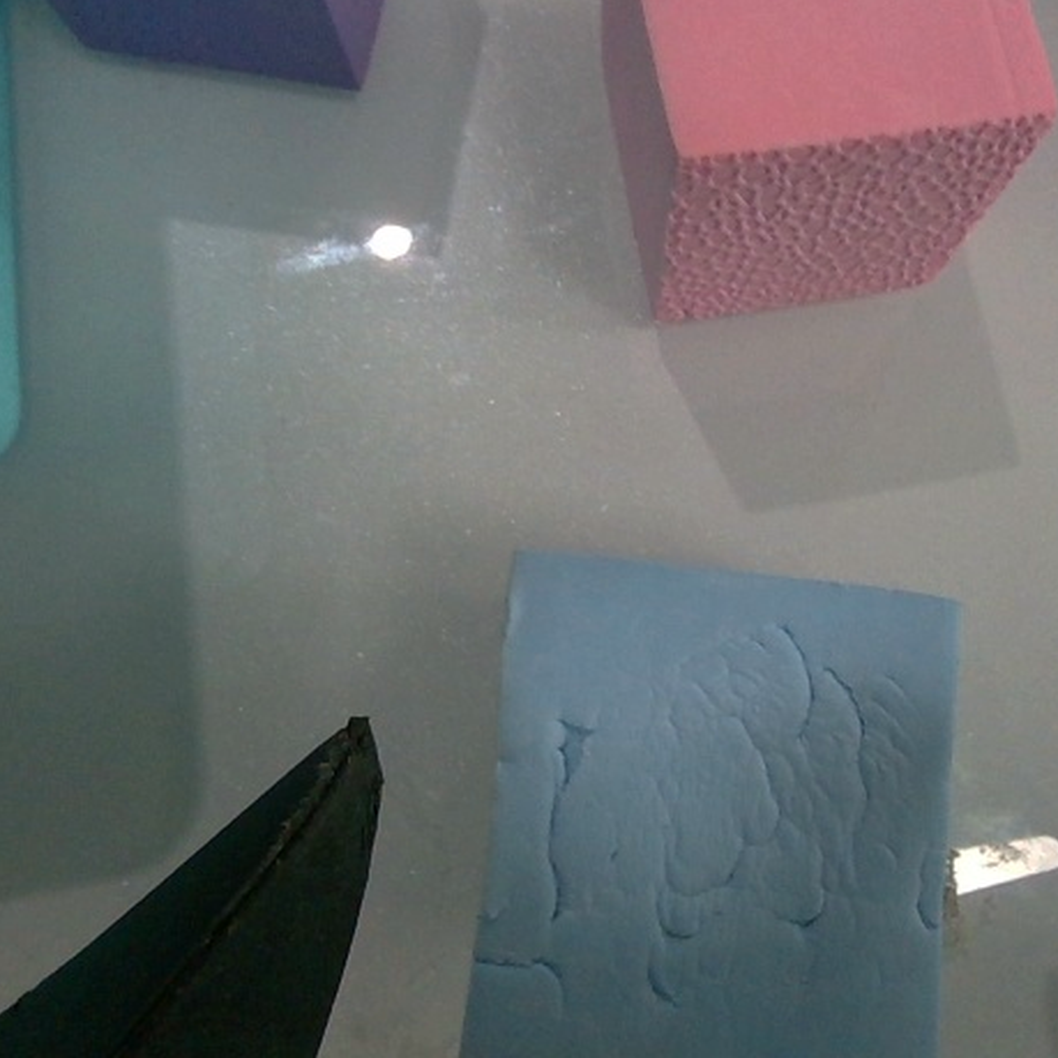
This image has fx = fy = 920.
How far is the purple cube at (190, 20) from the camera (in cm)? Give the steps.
Physical size ≈ 6.1 cm
Edge pixels: (67, 20), (379, 20)
Size in pixels = 379 - 67 = 312 px
Distance = focal length * physical size / size in pixels = 920 * 6.1 / 312 = 18.0 cm
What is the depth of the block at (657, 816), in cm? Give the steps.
Physical size ≈ 5.5 cm
Edge pixels: (497, 804), (942, 839)
Size in pixels = sqrt((942 - 497)^2 + (839 - 804)^2) = 446 px
Distance = focal length * physical size / size in pixels = 920 * 5.5 / 446 = 11.3 cm
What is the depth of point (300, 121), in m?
0.198
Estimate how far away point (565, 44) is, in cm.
20.6
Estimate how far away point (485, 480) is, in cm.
18.4
